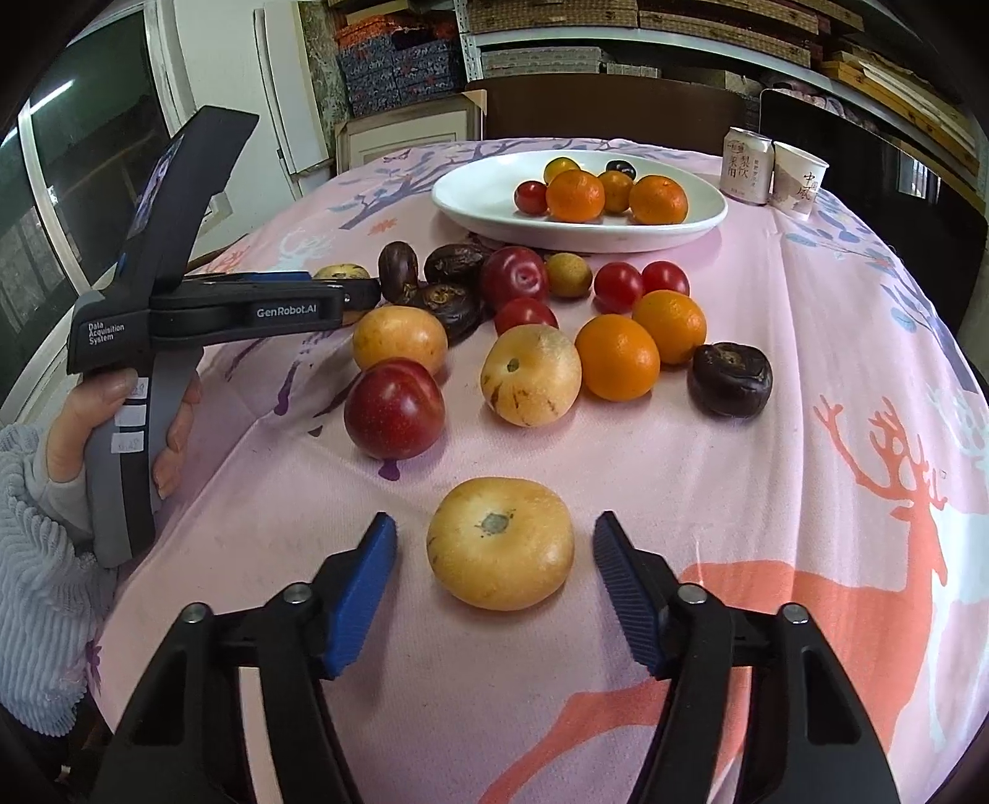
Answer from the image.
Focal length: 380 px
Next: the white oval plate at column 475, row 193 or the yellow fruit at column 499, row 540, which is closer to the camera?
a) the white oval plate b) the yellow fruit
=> b) the yellow fruit
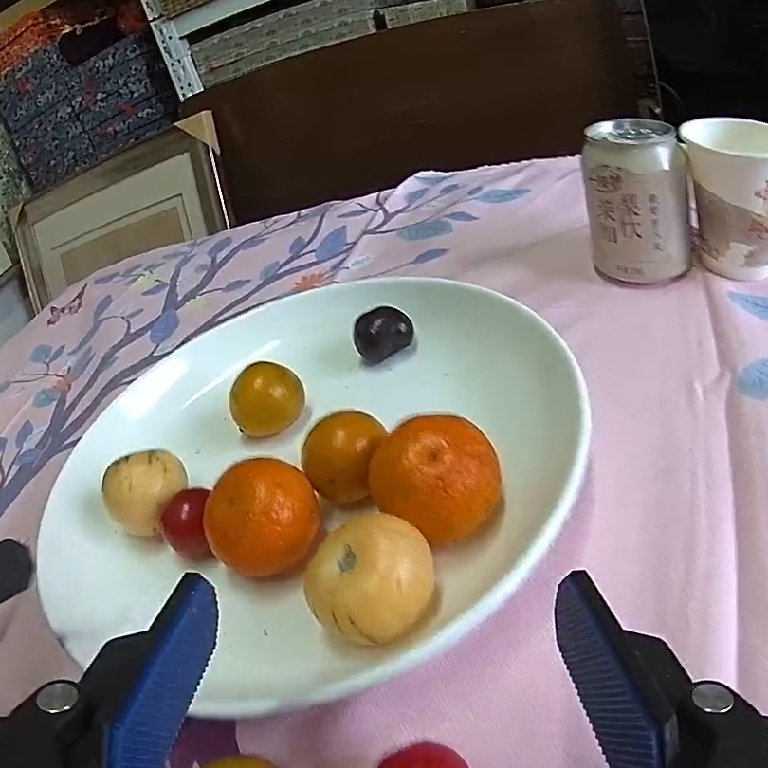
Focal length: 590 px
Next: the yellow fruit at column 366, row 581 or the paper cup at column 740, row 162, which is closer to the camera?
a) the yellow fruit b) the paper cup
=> a) the yellow fruit
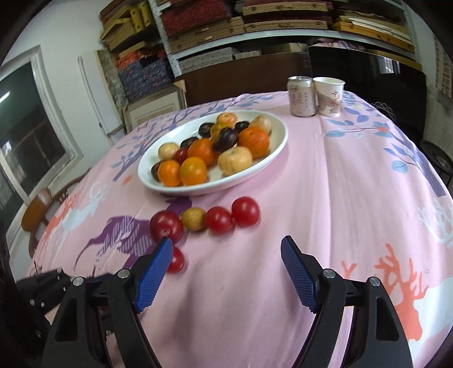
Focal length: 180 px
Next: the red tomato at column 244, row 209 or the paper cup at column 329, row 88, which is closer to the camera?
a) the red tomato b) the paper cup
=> a) the red tomato
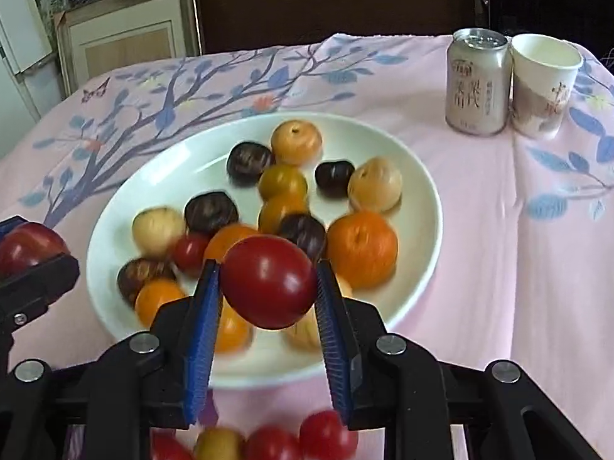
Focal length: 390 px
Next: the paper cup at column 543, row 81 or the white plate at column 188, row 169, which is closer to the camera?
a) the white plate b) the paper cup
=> b) the paper cup
